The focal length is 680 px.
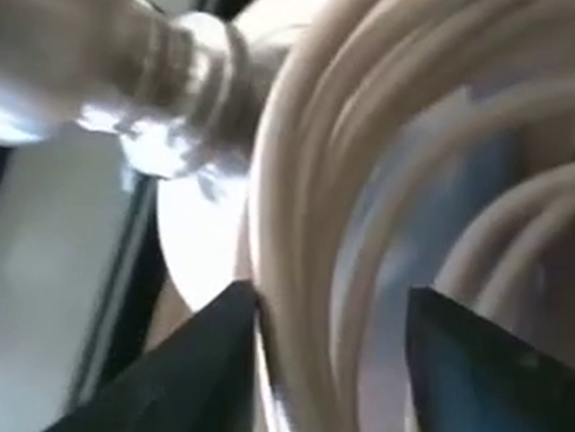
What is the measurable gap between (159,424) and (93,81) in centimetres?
10.8

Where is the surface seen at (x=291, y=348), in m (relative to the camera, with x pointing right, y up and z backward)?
(0.001, -0.021, -0.107)

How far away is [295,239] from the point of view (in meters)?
0.113

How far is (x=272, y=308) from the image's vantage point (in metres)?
0.108

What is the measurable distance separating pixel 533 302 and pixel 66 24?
13.0 centimetres

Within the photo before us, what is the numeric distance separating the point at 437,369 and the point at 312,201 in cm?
3.9

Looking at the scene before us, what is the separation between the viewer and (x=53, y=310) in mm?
2100

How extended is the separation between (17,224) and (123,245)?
2.264m

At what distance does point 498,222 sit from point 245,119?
7.2 cm

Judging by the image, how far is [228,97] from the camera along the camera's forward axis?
18.1 cm

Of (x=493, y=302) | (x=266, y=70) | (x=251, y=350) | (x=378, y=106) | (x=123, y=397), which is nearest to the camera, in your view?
(x=123, y=397)

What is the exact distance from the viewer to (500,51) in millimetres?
129

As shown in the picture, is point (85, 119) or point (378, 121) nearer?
point (378, 121)

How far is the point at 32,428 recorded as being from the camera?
2.008 metres

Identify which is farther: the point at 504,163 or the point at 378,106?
the point at 504,163

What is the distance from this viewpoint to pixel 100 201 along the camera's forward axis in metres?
2.067

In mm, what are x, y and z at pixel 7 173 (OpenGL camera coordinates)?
(-1060, 160, -2549)

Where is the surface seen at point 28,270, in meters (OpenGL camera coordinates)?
(-0.865, -0.182, -2.260)

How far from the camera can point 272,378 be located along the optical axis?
0.107m

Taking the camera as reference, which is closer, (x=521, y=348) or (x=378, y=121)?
(x=521, y=348)

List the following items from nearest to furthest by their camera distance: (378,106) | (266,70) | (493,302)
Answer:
(378,106) < (493,302) < (266,70)

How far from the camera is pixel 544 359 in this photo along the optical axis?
0.080 metres
